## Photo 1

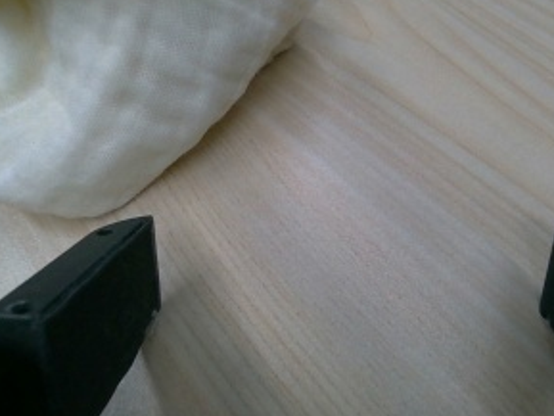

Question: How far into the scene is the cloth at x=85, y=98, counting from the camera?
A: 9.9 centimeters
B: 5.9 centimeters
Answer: A

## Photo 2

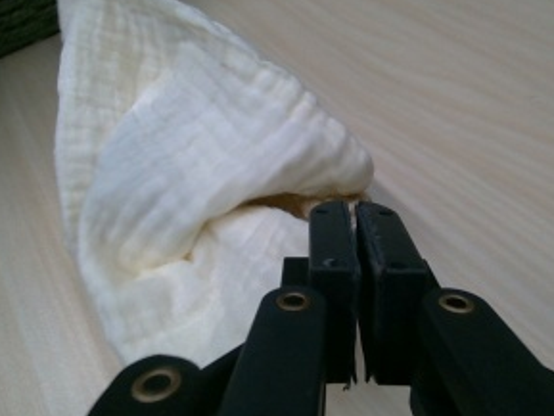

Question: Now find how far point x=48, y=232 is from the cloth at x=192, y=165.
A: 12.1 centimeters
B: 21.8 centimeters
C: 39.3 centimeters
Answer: A

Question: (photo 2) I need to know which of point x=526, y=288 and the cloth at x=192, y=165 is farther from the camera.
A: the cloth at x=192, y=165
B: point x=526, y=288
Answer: B

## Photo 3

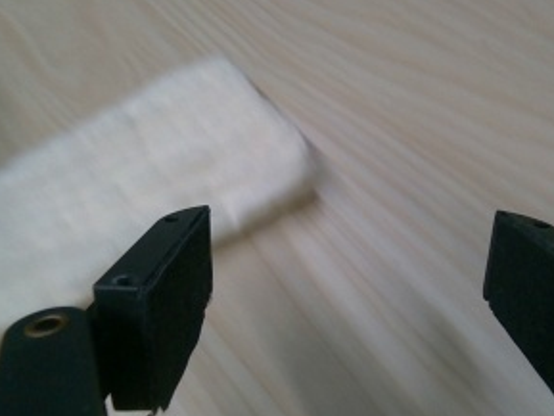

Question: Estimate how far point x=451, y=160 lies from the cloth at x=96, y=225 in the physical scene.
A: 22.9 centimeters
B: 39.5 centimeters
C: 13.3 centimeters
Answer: C

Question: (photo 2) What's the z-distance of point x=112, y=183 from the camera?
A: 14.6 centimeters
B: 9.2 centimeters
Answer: A

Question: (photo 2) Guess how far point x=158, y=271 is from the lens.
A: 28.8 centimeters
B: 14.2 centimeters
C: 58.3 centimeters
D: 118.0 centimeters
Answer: B

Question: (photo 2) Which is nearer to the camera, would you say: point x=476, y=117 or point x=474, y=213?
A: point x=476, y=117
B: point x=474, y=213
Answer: B

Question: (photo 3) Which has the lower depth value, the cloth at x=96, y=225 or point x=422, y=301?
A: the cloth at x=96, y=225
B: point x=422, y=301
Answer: B

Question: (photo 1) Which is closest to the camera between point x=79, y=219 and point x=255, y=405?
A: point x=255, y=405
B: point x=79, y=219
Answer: A

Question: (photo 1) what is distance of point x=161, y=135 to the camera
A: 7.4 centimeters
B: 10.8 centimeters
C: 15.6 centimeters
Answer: B

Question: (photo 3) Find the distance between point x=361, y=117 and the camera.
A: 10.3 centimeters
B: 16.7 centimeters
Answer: B

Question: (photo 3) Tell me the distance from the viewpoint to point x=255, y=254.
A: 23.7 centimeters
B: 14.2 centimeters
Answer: B

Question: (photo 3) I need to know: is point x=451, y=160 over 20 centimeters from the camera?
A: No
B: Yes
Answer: A

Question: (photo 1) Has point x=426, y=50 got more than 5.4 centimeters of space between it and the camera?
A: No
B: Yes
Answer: B

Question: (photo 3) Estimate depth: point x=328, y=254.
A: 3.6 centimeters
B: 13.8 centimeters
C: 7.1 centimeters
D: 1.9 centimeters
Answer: B

